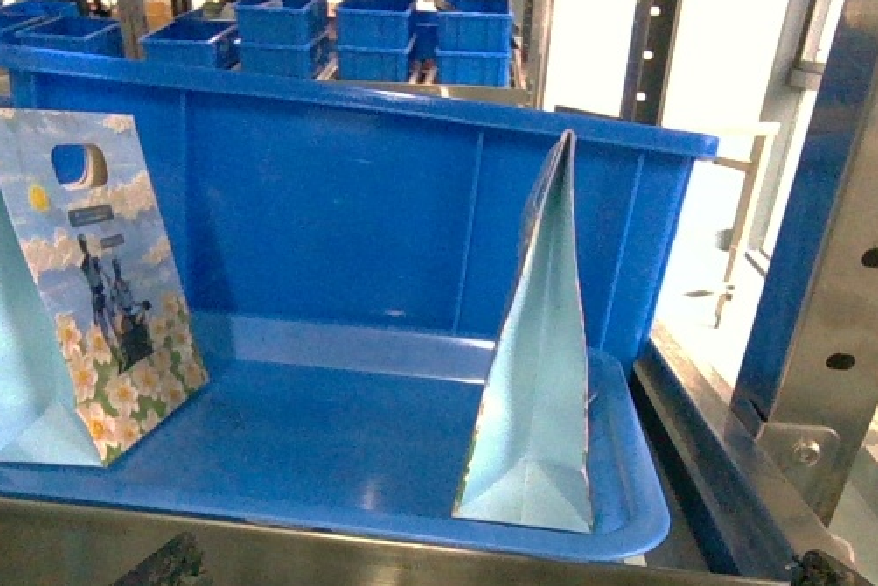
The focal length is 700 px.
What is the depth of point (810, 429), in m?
0.339
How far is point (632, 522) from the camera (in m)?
0.256
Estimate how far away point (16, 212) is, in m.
0.285
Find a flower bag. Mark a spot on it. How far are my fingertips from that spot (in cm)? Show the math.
Where the fingertips would meet: at (496, 557), depth: about 10.1 cm
Flower bag: at (83, 291), depth: about 32.2 cm
Ahead = object depth - fingertip depth = 32.2 - 10.1 = 22.1 cm
Right of the fingertips: about -17.2 cm
Down from the fingertips: about -7.3 cm
Total distance = sqrt(ahead^2 + right^2 + down^2) = sqrt(22.1^2 + (-17.2)^2 + (-7.3)^2) = 28.9 cm
